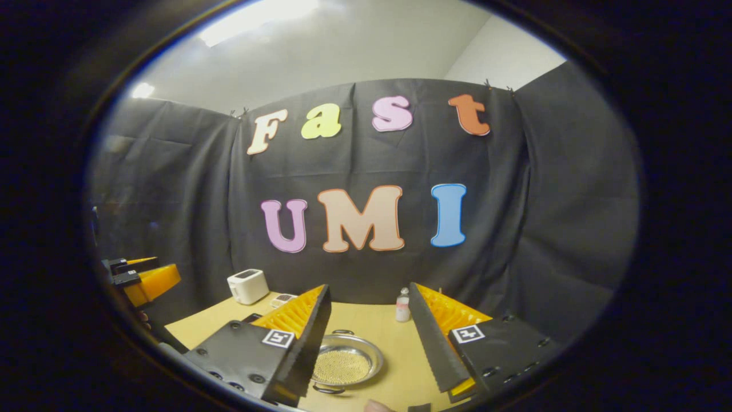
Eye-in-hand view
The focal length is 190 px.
Could you estimate how far the small bottle at <402, 306> is from the camera? Round it. Reply in plain English. -> The camera sees the small bottle at <402, 306> at a depth of 63 cm.
Could you estimate how far the surface at <392, 289> is from the camera? Round it. Reply in plain English. -> The camera sees the surface at <392, 289> at a depth of 80 cm.
Could you estimate how far the surface at <345, 126> is from the camera? Round it. Reply in plain English. -> The camera sees the surface at <345, 126> at a depth of 85 cm.
Could you estimate how far the surface at <489, 288> is from the camera? Round it. Reply in plain English. -> The camera sees the surface at <489, 288> at a depth of 74 cm.
